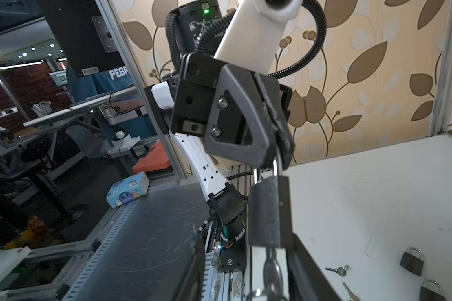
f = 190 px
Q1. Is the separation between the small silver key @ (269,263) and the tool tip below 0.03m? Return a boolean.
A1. true

